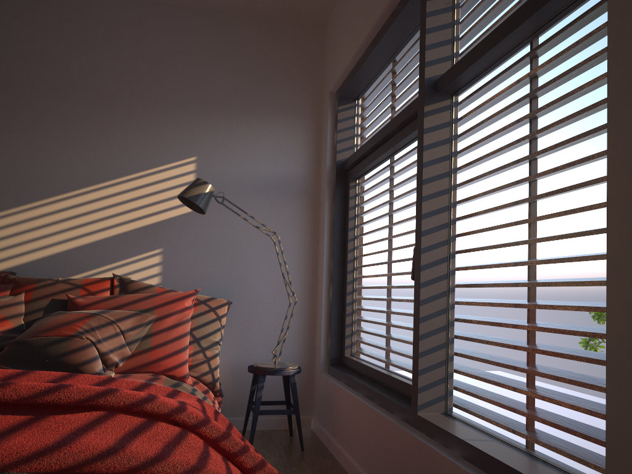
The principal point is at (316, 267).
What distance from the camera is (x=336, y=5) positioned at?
3.68 metres

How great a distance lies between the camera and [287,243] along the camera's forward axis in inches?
153

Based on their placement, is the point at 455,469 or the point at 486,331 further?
the point at 486,331

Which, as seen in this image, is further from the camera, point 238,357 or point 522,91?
point 238,357

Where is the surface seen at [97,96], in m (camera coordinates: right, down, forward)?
(-1.45, -1.14, 3.64)

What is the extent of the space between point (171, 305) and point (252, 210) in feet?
3.38

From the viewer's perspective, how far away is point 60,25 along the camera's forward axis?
3.61m

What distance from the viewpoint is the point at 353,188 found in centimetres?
366

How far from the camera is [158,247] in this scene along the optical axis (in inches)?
145

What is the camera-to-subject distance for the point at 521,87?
1.80 meters

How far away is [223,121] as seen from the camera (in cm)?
381

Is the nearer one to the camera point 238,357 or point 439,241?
point 439,241

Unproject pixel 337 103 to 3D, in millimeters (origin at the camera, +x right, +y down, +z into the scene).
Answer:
(146, -1120, 3752)

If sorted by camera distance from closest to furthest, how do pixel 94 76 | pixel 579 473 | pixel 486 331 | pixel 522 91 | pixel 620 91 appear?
pixel 620 91, pixel 579 473, pixel 522 91, pixel 486 331, pixel 94 76

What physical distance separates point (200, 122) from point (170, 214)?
67cm

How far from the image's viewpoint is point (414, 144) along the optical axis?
2682 mm

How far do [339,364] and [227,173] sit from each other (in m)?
1.52

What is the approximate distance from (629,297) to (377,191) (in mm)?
2206

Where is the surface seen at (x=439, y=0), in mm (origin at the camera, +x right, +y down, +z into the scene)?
(519, -1125, 2305)

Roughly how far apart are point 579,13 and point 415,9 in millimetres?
1181

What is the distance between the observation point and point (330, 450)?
329 cm

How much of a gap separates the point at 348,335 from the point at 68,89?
2.45 meters

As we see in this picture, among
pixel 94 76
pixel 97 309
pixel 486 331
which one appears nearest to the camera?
pixel 486 331
